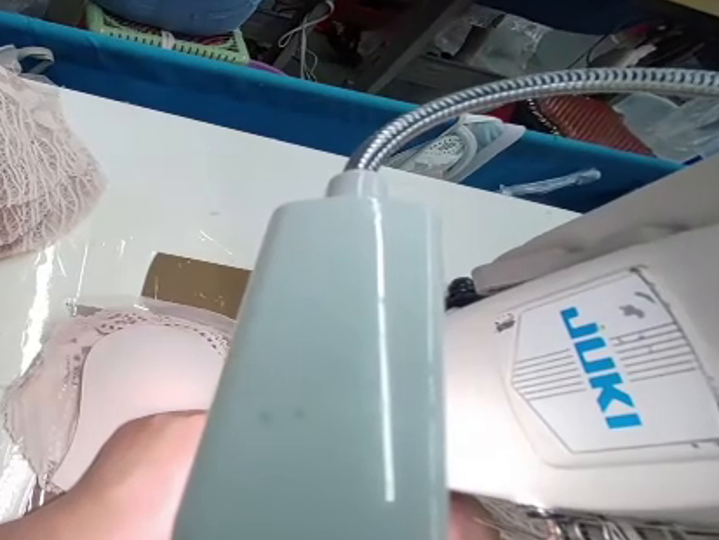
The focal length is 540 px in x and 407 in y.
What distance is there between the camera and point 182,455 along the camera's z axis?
196 millimetres

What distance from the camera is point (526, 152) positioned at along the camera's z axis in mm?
731

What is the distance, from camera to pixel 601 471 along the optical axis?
15.3 cm

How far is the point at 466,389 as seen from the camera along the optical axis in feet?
0.60

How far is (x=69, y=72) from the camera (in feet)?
1.46
